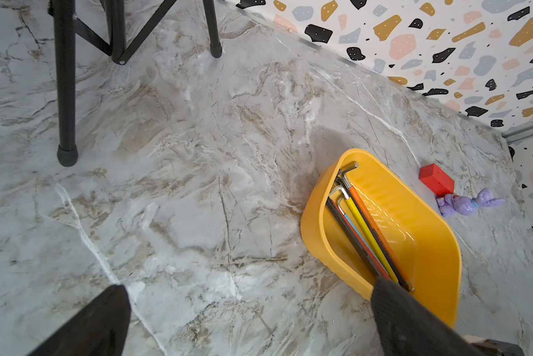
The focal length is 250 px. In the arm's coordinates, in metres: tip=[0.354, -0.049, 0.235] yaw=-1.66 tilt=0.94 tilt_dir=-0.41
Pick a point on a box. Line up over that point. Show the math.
Box: pixel (415, 230)
Where the gripper would land: (172, 278)
Gap right in the picture ≈ 0.375 m
Gap up in the picture ≈ 0.062 m
Picture right, in the arm's axes = (cos(yaw), sin(yaw)) = (cos(-1.66), sin(-1.66)) = (-0.089, -0.996)
Picture up, in the arm's axes = (-sin(yaw), cos(yaw)) = (0.996, -0.089)
Move = gap right × picture right + gap up × picture up = 0.375 × (-0.089, -0.996) + 0.062 × (0.996, -0.089) = (0.028, -0.379) m
New position = tip + move = (0.354, -0.049) + (0.028, -0.379) = (0.382, -0.428) m
Length of the move = √(0.028² + (-0.379)²) = 0.380 m
Lined up before moving (within 0.02 m)? 0.380 ≥ 0.02, so no
